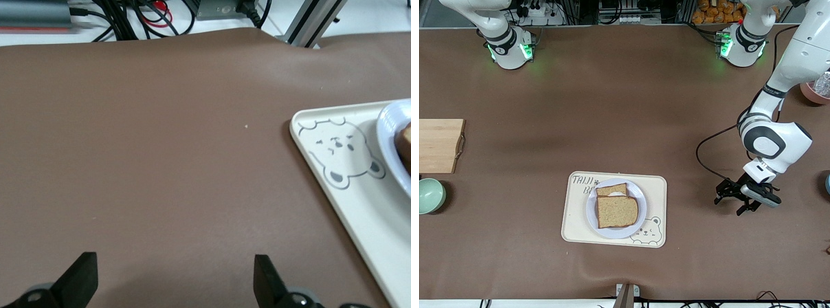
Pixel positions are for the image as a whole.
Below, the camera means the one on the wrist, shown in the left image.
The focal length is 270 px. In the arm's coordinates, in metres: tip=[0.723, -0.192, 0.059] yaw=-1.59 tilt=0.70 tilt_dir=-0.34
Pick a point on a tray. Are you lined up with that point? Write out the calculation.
Tray: at (356, 206)
Where the gripper would land if lowered straight down: (162, 285)
Error right in the picture ≈ 0.222 m
Error up in the picture ≈ 0.088 m
Picture right, in the arm's axes = (cos(yaw), sin(yaw)) = (cos(-1.59), sin(-1.59)) = (-0.019, -1.000)
Picture up, in the arm's axes = (-sin(yaw), cos(yaw)) = (1.000, -0.019)
Move = error right × picture right + error up × picture up = 0.222 × (-0.019, -1.000) + 0.088 × (1.000, -0.019) = (0.084, -0.224) m
New position = tip + move = (0.723, -0.192) + (0.084, -0.224) = (0.807, -0.416) m
Distance to move = √(0.084² + (-0.224)²) = 0.239 m
Lined up (within 0.02 m)? 0.239 ≥ 0.02, so no
